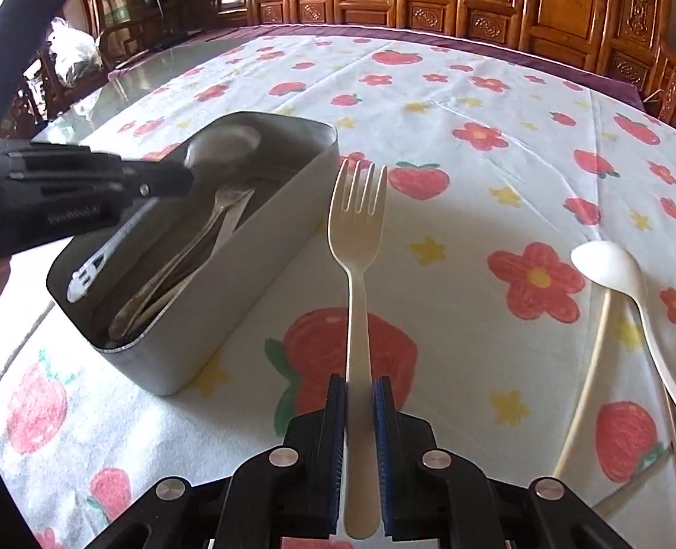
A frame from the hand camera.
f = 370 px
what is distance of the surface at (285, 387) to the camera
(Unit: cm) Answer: 18.2 cm
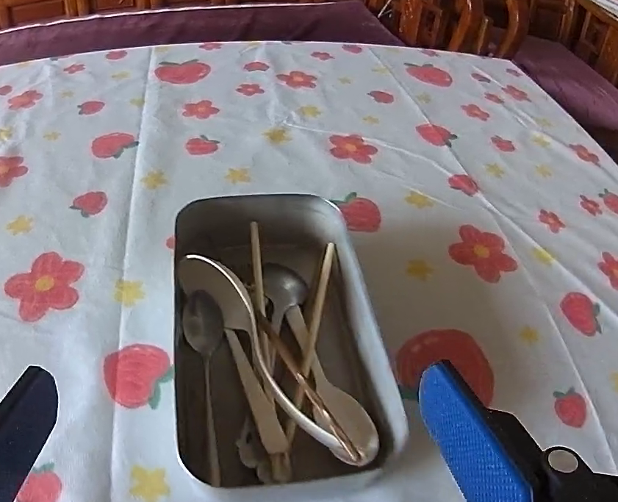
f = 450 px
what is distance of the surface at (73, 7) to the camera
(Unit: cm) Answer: 104.6 cm
